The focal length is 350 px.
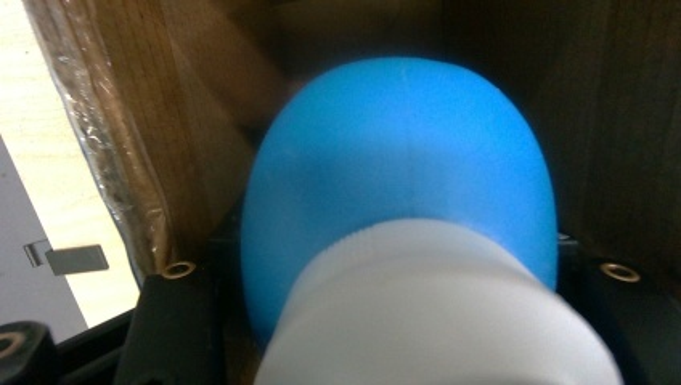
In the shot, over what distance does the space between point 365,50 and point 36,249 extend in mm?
1082

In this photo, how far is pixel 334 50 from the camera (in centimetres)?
19.6

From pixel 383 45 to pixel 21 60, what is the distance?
0.721 ft

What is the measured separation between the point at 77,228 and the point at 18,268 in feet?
3.125

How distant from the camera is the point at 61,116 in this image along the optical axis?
0.222m

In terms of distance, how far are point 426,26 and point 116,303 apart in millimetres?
295

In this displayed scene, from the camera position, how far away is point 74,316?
935 mm

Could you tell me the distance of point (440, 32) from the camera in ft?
0.634

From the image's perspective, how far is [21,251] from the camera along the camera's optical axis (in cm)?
89.3

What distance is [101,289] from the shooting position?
264mm

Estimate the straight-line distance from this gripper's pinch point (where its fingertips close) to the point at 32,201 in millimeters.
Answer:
259

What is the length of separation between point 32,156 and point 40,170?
10mm

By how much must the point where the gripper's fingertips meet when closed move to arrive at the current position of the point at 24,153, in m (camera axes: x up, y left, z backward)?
(0.033, 0.221, -0.118)

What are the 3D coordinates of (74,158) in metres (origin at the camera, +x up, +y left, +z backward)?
(0.023, 0.177, -0.231)

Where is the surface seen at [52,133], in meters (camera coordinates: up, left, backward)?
(0.038, 0.188, -0.226)

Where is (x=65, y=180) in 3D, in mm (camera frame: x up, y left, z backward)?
(8, 188, -236)

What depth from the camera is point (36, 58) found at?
211 millimetres

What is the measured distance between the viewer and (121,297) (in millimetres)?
266

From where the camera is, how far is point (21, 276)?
3.017ft
